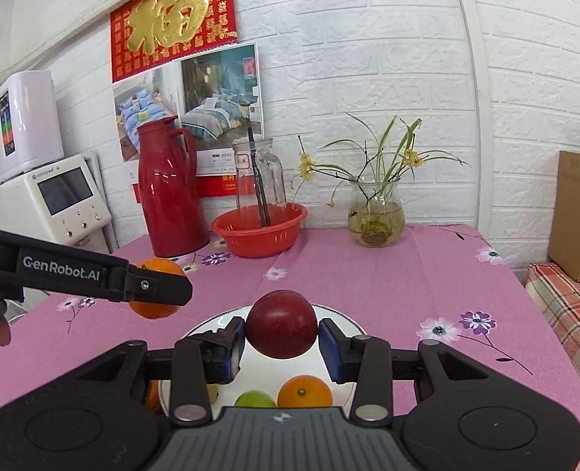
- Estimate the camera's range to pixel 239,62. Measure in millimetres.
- 556 millimetres
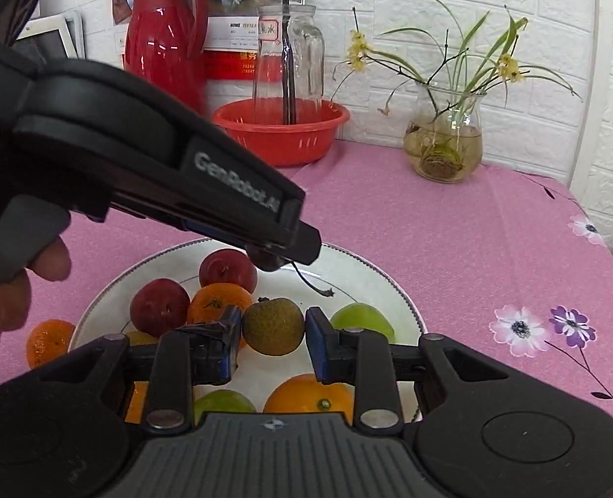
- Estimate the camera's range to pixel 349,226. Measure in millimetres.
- 346 millimetres
